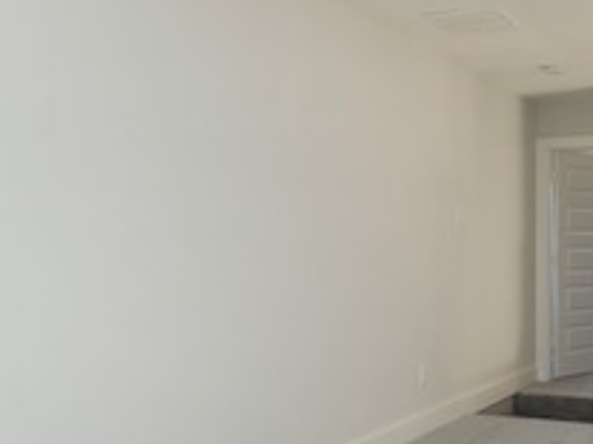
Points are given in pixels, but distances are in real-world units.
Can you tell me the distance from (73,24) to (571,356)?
507 centimetres

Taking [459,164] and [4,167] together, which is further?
[459,164]

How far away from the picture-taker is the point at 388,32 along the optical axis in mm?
4433

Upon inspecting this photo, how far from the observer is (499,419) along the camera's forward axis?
4.84 metres

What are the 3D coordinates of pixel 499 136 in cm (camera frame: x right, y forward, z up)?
(138, 585, 58)

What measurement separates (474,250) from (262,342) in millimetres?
2366

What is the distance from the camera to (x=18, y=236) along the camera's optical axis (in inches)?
98.8

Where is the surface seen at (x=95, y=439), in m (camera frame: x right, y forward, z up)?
(-0.59, 2.73, -0.66)

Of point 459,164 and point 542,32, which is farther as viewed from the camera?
point 459,164

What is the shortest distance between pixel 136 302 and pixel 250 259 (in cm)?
64

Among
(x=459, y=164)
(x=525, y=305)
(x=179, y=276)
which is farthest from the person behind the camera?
(x=525, y=305)

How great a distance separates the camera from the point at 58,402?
2.61 metres

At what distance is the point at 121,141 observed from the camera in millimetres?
2834

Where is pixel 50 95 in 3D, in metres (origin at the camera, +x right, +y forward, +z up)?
(-0.69, 2.61, 0.36)

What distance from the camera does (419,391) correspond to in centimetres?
472

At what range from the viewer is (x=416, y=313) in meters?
4.71

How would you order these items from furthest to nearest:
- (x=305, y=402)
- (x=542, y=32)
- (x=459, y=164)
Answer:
(x=459, y=164) > (x=542, y=32) > (x=305, y=402)

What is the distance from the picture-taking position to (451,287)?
5134 millimetres

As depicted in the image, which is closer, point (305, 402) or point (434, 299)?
point (305, 402)

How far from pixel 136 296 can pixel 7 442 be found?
61 centimetres

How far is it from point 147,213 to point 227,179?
446 mm

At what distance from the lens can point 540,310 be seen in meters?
6.33

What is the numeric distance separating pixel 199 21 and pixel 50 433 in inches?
57.9
